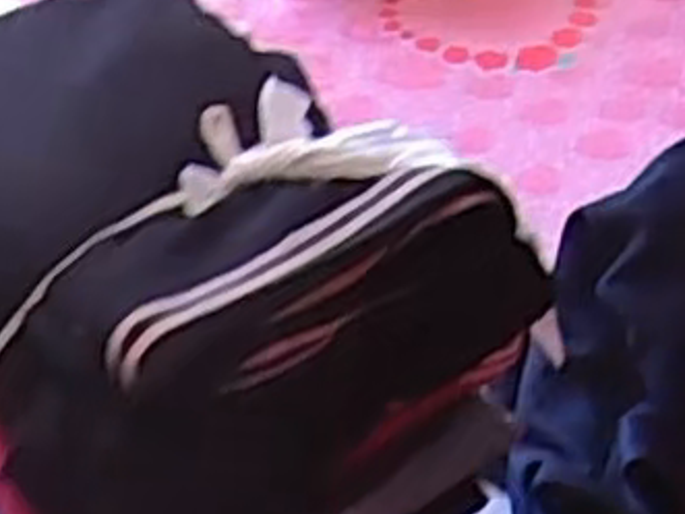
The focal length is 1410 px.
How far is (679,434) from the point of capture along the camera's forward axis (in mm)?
853

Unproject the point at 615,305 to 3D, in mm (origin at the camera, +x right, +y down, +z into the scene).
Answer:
(168, 30, 894)

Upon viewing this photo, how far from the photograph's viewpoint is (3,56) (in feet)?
2.146

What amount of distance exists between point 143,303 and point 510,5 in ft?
2.562

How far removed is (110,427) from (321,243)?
118 millimetres

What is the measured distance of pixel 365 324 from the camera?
1.991 ft

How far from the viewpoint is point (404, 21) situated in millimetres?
1258

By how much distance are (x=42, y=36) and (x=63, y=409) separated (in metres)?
0.203

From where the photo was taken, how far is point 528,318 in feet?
2.212

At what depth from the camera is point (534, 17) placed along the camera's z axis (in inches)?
49.53

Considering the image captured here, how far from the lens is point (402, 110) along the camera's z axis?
3.893 ft

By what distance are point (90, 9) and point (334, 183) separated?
15.5cm

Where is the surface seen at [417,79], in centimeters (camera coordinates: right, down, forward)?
(6.2, -14.9, 120.3)

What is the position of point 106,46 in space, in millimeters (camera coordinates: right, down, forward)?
(-115, -102, 678)

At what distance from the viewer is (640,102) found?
1160 mm

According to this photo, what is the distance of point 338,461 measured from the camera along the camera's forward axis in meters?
0.650
